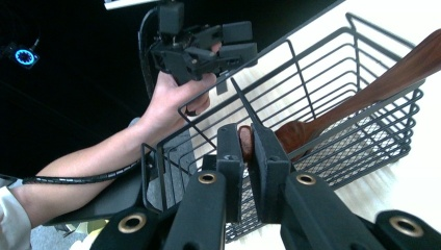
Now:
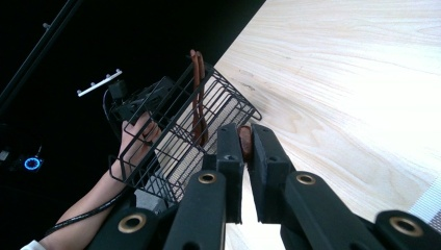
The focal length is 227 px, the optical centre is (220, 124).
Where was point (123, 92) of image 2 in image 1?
[179, 25]
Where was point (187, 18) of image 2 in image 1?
out of view
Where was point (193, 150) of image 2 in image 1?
hidden
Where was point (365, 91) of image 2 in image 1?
out of view
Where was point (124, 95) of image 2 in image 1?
[178, 31]
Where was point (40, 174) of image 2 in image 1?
[32, 72]
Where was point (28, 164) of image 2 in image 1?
[20, 56]
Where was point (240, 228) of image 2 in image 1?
out of view
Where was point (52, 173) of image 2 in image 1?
[48, 75]
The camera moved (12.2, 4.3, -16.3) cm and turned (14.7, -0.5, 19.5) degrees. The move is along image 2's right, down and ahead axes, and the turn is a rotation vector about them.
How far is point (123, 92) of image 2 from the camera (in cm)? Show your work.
In image 1: (179, 25)
Lens distortion: small
With the camera's turn undone = (179, 25) rotated by (-14.7, 0.5, -19.5) degrees = (164, 105)
Disparity in x = 164 - 123 = 41 px
Pixels from centre = 164 - 220 = -56 px
Depth = (focal length * move right - pixels from centre * move ahead) / disparity = (227 * 12.2 - (-56) * (-16.3)) / 41 = (2769.4 - 912.8) / 41 = 1856.6 / 41 = 45.3 cm
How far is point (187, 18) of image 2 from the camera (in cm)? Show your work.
In image 1: out of view, so can't triangulate
Depth by eye ~ 102.7 cm
